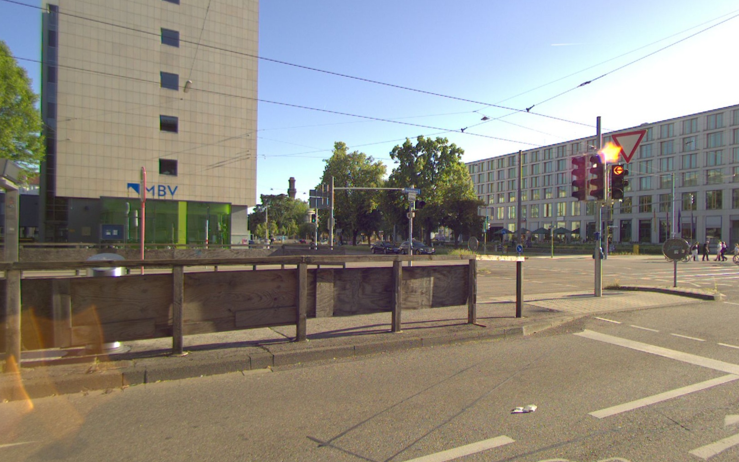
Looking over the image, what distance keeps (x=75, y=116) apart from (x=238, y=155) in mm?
11530

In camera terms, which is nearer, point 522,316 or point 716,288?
point 522,316

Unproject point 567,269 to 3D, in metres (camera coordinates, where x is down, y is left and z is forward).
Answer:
(1.72, -9.24, 20.49)

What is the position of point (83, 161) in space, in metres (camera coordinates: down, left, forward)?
(-4.89, 20.87, 34.20)

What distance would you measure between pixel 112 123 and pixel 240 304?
3550 centimetres

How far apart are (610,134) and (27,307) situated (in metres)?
11.6

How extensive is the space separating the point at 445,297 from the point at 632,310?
15.1 feet

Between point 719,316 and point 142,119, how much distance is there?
125 feet

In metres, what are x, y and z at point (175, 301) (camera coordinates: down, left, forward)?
(0.75, 2.14, 5.09)

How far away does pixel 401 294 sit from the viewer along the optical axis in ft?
21.6

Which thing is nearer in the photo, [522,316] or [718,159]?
[522,316]

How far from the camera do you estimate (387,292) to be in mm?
6463

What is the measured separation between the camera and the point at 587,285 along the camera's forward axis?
13305 mm

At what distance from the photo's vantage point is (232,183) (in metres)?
38.9

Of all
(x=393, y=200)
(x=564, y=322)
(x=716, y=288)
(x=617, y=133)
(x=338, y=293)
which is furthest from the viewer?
(x=393, y=200)

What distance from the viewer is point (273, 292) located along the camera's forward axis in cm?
569

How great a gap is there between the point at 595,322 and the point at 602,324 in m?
0.27

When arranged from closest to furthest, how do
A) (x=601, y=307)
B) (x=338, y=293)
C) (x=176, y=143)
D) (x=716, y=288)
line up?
(x=338, y=293) < (x=601, y=307) < (x=716, y=288) < (x=176, y=143)

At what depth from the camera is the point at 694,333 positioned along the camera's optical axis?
6.91 m

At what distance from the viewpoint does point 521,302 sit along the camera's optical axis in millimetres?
9499

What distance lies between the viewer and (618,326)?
743cm

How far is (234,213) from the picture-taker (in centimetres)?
3928

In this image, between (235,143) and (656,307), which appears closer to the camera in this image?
(656,307)
